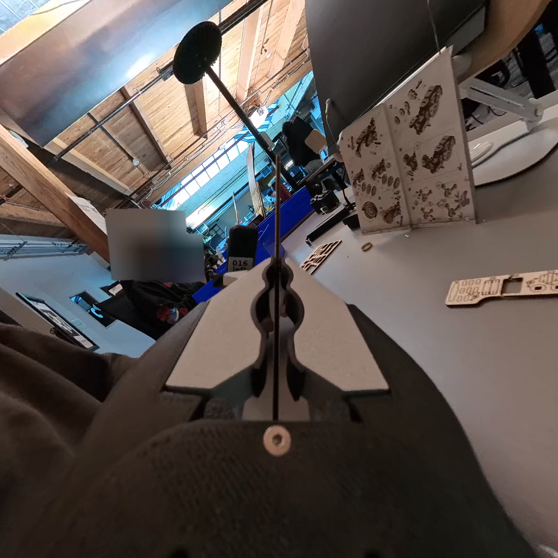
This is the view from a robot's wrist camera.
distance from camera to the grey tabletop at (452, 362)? I'd say 6.1 inches.
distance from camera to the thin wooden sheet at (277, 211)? I'd say 6.4 inches.
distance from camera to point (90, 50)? I'd say 71.9 inches.
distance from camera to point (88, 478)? I'd say 1.9 inches.
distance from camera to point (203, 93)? I'd say 172.3 inches.
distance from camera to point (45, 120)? I'd say 72.7 inches.
